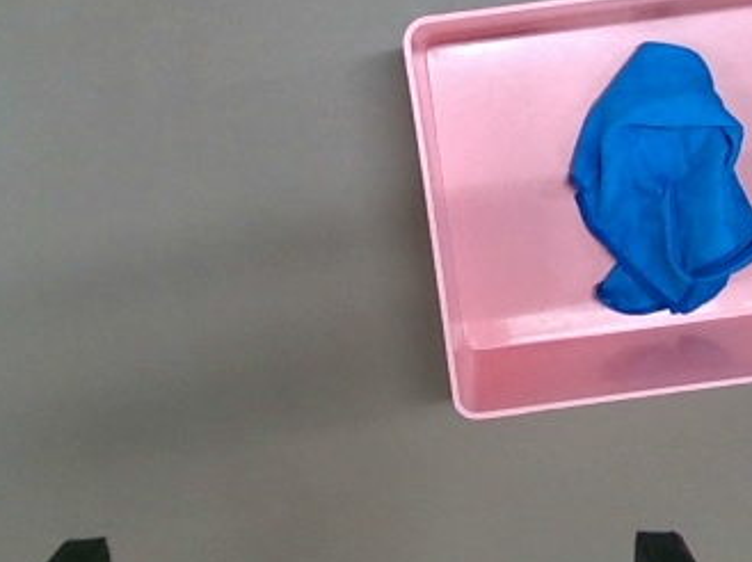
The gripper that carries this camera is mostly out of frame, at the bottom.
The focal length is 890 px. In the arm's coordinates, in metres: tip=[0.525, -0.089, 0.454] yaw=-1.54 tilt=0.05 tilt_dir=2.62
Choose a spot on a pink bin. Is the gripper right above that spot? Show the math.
Pink bin: pixel (442, 229)
Where the gripper would land: (428, 210)
Gap right in the image ~ 0.010 m
Gap up in the image ~ -0.005 m
Image right, in the arm's axes = (cos(yaw), sin(yaw)) = (cos(-1.54), sin(-1.54)) = (0.031, -1.000)
Image up, in the arm's axes = (-sin(yaw), cos(yaw)) = (1.000, 0.031)
Move = gap right * image right + gap up * image up = 0.010 * (0.031, -1.000) + (-0.005) * (1.000, 0.031) = (-0.005, -0.010) m
Target = tip + move = (0.525, -0.089) + (-0.005, -0.010) = (0.520, -0.099) m
Length of the move = sqrt((-0.005)**2 + (-0.010)**2) = 0.011 m
Lined up (within 0.02 m)? 0.011 < 0.02, so yes
